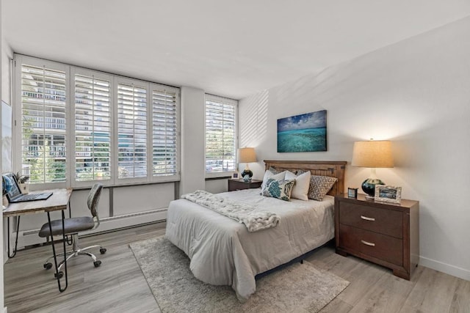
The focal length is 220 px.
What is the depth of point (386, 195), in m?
2.40
